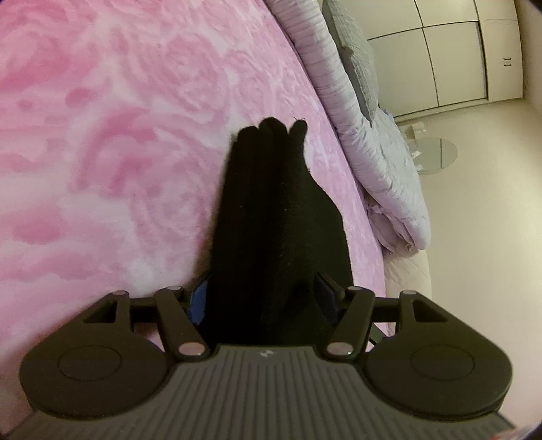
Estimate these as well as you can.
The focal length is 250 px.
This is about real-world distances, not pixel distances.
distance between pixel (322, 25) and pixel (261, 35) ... 253 millimetres.
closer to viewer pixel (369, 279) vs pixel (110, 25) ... Pixel (110, 25).
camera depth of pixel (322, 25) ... 500 millimetres.
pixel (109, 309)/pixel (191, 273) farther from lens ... Pixel (191, 273).
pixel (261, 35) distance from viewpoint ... 375 millimetres.
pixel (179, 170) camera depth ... 152 millimetres.
